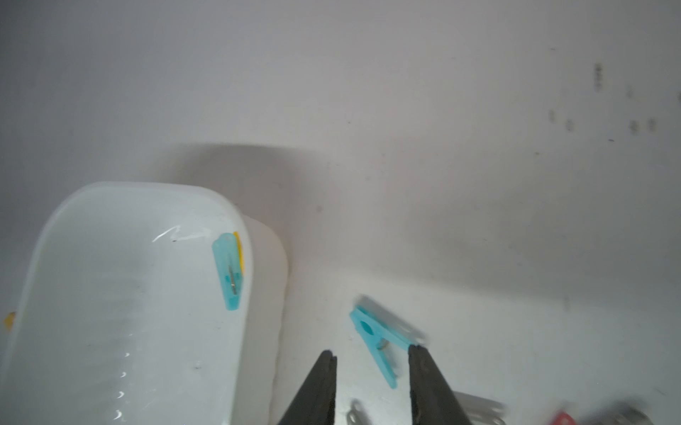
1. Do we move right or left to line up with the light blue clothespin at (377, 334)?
right
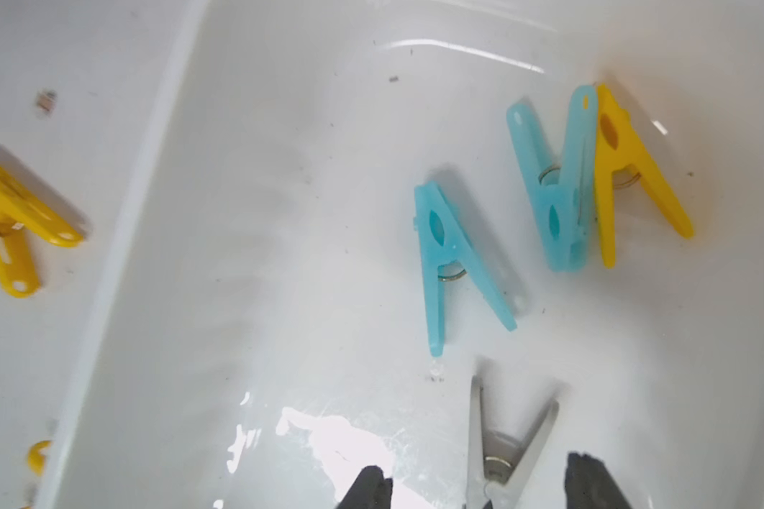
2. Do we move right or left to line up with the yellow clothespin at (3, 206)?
left
